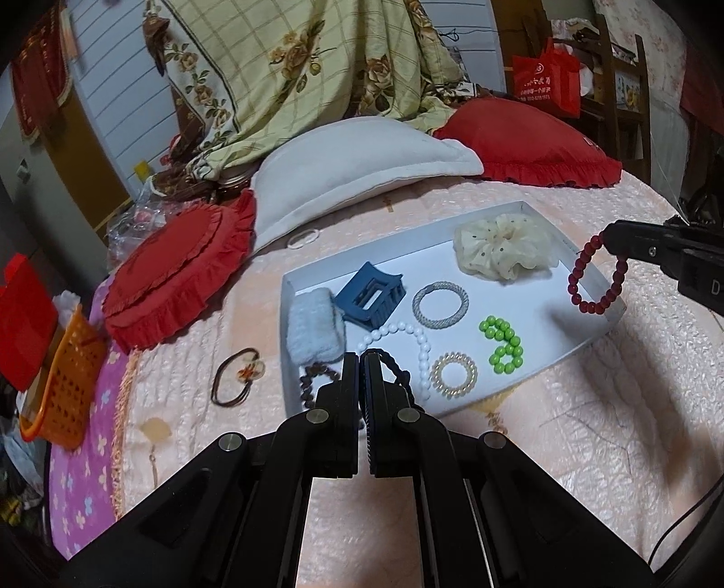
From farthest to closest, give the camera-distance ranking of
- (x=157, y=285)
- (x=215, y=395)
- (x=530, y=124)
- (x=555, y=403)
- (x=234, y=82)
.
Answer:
1. (x=234, y=82)
2. (x=530, y=124)
3. (x=157, y=285)
4. (x=215, y=395)
5. (x=555, y=403)

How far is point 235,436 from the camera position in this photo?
0.068 m

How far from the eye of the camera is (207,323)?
1.197 ft

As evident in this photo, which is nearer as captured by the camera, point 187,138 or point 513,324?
point 513,324

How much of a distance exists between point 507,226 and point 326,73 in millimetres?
724

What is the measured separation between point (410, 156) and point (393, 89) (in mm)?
620

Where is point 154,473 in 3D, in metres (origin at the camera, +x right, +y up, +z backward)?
(-0.250, -0.217, -0.219)

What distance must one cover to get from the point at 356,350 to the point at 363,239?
0.177m

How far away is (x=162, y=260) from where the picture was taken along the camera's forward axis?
0.368 metres

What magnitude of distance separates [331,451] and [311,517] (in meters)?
0.178

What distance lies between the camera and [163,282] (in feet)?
1.125

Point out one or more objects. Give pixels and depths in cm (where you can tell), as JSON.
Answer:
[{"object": "white pillow", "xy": [362, 168], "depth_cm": 39.0}, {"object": "white ring", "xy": [304, 238]}, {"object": "red bead bracelet", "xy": [595, 281]}, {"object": "cream scrunchie", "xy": [505, 247], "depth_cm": 25.2}, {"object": "flower", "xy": [238, 376], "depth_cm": 28.4}, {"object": "orange basket", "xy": [59, 389]}]

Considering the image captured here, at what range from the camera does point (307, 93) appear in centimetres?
68.0

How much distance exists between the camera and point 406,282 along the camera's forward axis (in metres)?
0.315

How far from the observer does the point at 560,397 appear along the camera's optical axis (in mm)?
184

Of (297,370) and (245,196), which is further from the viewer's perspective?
(245,196)

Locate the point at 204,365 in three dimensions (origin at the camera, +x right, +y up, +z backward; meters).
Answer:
(-0.199, -0.089, -0.315)

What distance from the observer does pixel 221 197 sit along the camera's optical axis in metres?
0.778
